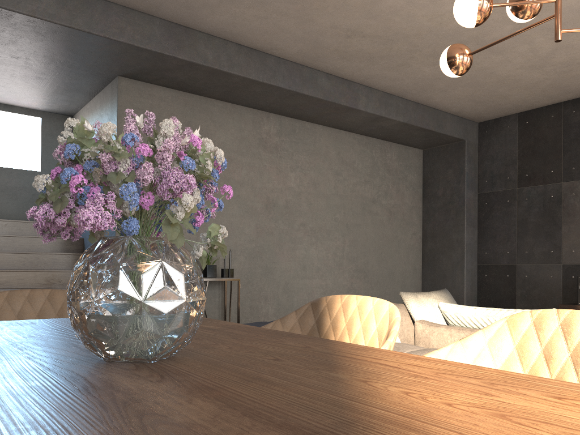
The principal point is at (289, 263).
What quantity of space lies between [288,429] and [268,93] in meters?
5.17

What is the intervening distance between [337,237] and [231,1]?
128 inches

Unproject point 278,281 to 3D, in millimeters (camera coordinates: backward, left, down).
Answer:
(-5952, 131, 219)

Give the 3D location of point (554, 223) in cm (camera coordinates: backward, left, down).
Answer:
(-632, -334, -50)

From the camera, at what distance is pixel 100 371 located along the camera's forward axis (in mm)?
699

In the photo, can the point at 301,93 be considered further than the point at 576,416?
Yes

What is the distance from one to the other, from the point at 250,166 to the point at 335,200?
1352 mm

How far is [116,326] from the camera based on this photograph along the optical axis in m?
0.71

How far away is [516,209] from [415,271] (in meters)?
1.64

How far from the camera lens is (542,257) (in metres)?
6.42

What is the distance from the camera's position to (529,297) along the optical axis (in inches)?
258

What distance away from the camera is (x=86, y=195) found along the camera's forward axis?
70 centimetres

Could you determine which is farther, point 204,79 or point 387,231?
point 387,231

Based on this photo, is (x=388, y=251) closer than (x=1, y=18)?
No

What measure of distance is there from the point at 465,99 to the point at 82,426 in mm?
6608

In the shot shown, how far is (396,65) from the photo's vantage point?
5.23 m

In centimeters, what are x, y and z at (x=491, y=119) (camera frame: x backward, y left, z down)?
(-702, -283, -202)

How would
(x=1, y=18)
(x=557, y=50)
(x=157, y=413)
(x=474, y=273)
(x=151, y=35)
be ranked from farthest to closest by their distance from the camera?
(x=474, y=273) → (x=557, y=50) → (x=151, y=35) → (x=1, y=18) → (x=157, y=413)

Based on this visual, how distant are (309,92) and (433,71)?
53.1 inches

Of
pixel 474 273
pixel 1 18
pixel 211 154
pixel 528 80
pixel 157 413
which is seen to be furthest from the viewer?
pixel 474 273

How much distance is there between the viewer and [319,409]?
52 centimetres

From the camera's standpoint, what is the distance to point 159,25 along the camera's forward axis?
428 centimetres

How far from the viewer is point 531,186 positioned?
6.56 metres
